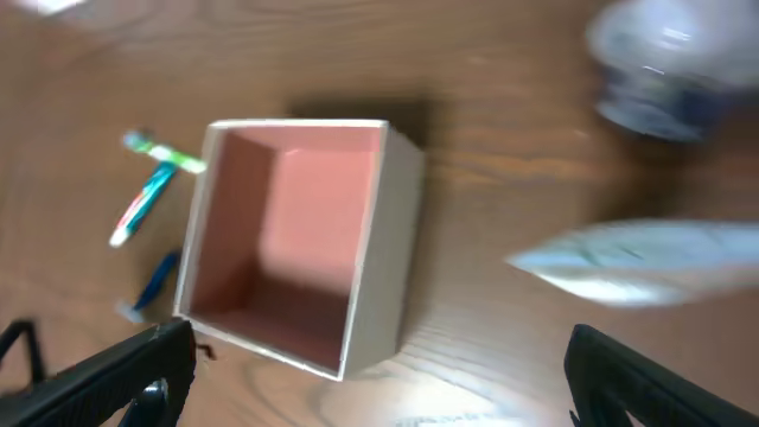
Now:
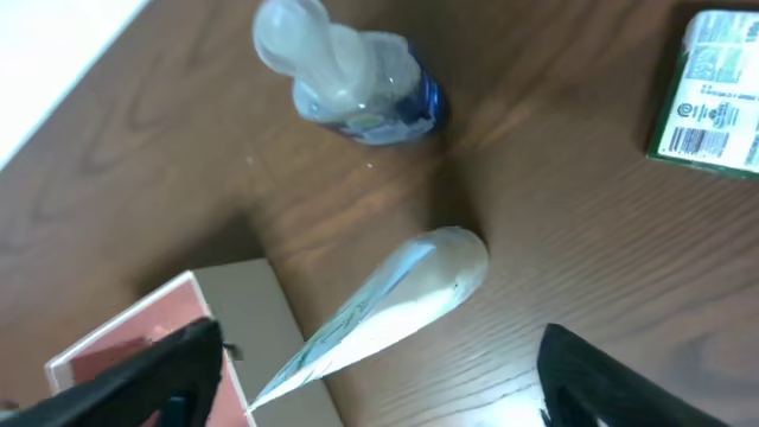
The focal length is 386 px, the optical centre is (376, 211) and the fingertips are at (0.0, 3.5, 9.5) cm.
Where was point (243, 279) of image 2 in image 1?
[406, 157]
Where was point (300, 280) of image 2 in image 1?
[444, 190]
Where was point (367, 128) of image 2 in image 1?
[635, 98]
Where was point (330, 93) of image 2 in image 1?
[660, 38]
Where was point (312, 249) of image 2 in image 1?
[472, 173]
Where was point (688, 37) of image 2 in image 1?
out of view
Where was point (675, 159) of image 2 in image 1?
out of view
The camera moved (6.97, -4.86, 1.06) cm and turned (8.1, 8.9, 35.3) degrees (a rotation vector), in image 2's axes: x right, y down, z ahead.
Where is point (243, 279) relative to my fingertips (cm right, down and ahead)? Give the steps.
In image 1: (406, 157)
Lens distortion: small
Corrected for the turn = (406, 157) rotated by (-8.1, -8.9, -35.3) degrees = (329, 219)
Parallax in x = 329 - 243 = 86 px
Pixels from centre = 329 - 376 = -47 px
Depth = (focal length × move right - pixels from centre × move ahead) / parallax = (386 × 6.97 - (-47) × 1.06) / 86 = (2690.42 - (-49.82)) / 86 = 2740.24 / 86 = 31.9 cm
Right of the camera = (x - centre x) × depth / focal length = (243 - 376) × 31.9 / 386 = -11.0 cm
Down from the camera = (y - centre y) × depth / focal length = (279 - 211) × 31.9 / 386 = 5.6 cm
Offset = (right, down, depth) - fingertips = (-11.0, 5.6, 31.9) - (0.0, 3.5, 9.5) = (-11.0, 2.1, 22.4) cm
Between the fingers? no
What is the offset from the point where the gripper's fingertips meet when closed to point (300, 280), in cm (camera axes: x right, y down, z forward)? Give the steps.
In image 1: (444, 190)
Lens distortion: small
Corrected for the turn = (444, 190) rotated by (-8.1, -8.9, -35.3) degrees = (379, 224)
Parallax in x = 379 - 300 = 79 px
Pixels from centre = 379 - 376 = 3 px
Depth = (focal length × move right - pixels from centre × move ahead) / parallax = (386 × 6.97 - 3 × 1.06) / 79 = (2690.42 - 3.18) / 79 = 2687.24 / 79 = 34.0 cm
Right of the camera = (x - centre x) × depth / focal length = (300 - 376) × 34.0 / 386 = -6.7 cm
Down from the camera = (y - centre y) × depth / focal length = (280 - 211) × 34.0 / 386 = 6.1 cm
Offset = (right, down, depth) - fingertips = (-6.7, 6.1, 34.0) - (0.0, 3.5, 9.5) = (-6.7, 2.6, 24.5) cm
Between the fingers? no
